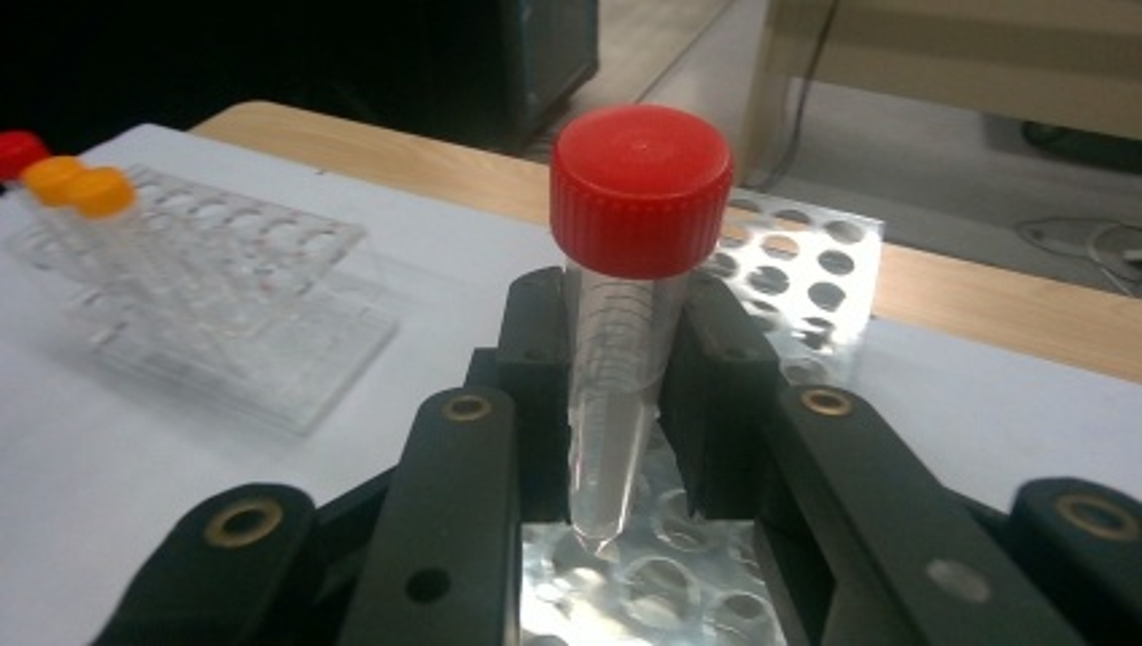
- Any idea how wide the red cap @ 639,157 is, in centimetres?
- Best guess: 1.8 centimetres.
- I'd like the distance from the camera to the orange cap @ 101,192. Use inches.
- That's 8.7 inches.
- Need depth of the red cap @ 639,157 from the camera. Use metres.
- It's about 0.059 metres away.
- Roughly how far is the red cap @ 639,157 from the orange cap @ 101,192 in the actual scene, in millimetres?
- approx 249 millimetres
